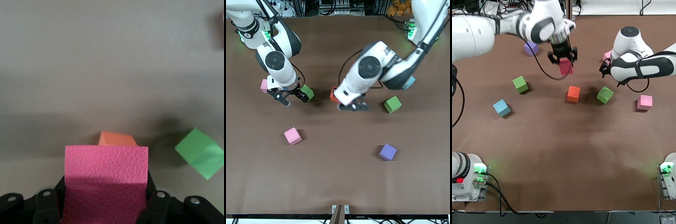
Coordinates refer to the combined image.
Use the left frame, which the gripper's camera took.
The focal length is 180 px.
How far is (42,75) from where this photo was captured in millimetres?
294

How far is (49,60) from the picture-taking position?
11.35 inches

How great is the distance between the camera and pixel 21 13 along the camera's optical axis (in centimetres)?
26.5

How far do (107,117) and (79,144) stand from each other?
0.071 m

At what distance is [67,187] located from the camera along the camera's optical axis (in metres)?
0.118

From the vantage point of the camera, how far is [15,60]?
0.282 metres

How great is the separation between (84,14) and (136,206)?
0.882ft

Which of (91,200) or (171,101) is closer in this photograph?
(91,200)

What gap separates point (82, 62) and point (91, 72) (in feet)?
0.072

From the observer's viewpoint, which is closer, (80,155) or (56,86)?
(80,155)

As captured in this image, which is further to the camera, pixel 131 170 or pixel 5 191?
pixel 5 191

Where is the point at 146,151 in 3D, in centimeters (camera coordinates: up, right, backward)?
(-2.7, 2.4, -12.1)

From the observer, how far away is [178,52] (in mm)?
311

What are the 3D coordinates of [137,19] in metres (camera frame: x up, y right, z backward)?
(0.148, 0.040, -0.287)

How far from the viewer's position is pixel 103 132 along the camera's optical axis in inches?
13.05

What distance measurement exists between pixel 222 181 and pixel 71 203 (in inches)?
17.17

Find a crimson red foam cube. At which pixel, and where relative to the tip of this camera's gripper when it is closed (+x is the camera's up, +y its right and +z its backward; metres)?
[106,182], offset (0.019, -0.001, 0.047)

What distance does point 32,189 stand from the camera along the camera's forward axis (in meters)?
0.354
